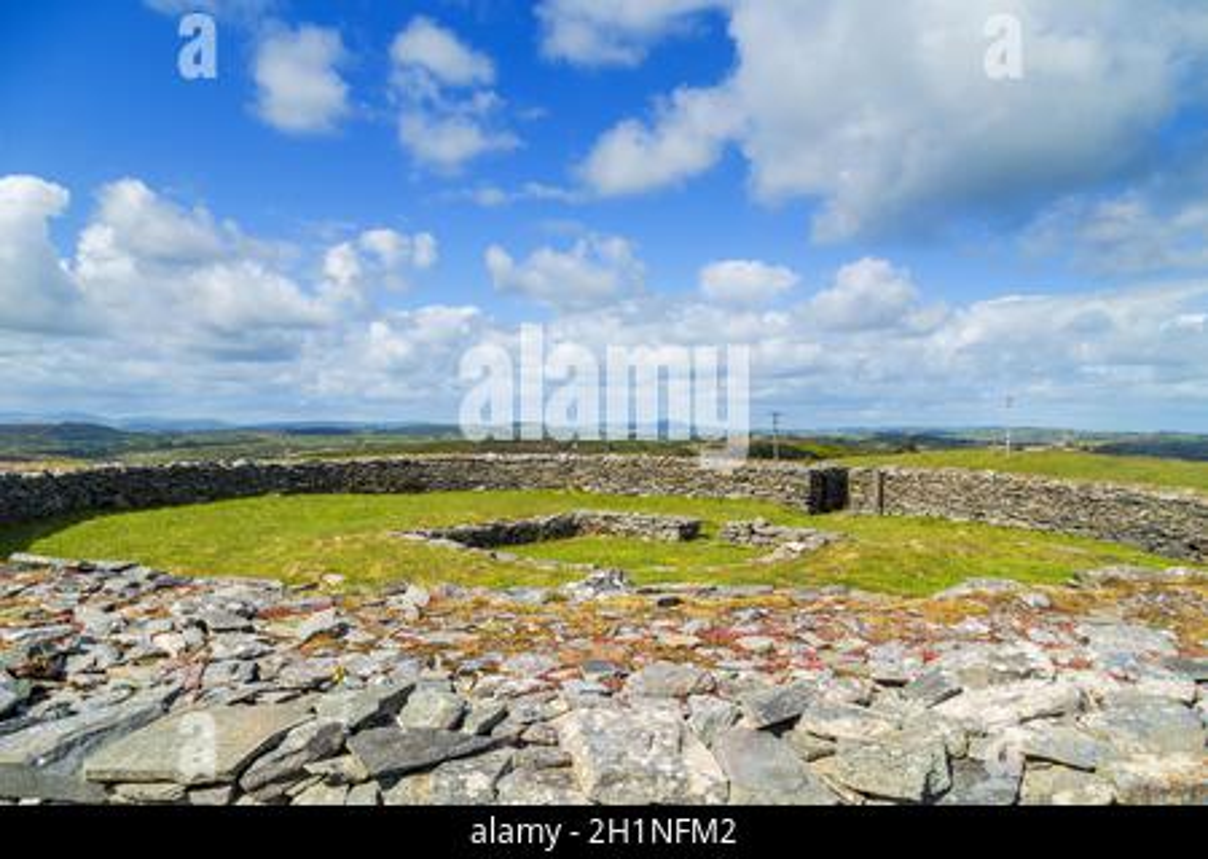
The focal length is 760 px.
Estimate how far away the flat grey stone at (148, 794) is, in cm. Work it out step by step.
Edge pixels: (111, 794), (186, 794)
Real size ≈ 41.2 cm
Apparent size = 186 - 111 = 75 px
Distance = focal length × real size / apparent size = 760 × 41.2 / 75 = 417.5 cm
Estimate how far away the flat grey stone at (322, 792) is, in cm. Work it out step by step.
Edge pixels: (292, 798), (346, 798)
Real size ≈ 29.7 cm
Apparent size = 346 - 292 = 54 px
Distance = focal length × real size / apparent size = 760 × 29.7 / 54 = 418.0 cm
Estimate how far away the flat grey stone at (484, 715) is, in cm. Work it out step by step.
Edge pixels: (467, 733), (499, 701)
Real size ≈ 29.7 cm
Apparent size = √((499 - 467)² + (733 - 701)²) = 45 px
Distance = focal length × real size / apparent size = 760 × 29.7 / 45 = 501.6 cm
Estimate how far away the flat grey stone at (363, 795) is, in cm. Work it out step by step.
Edge pixels: (346, 795), (381, 795)
Real size ≈ 19.7 cm
Apparent size = 381 - 346 = 35 px
Distance = focal length × real size / apparent size = 760 × 19.7 / 35 = 427.8 cm
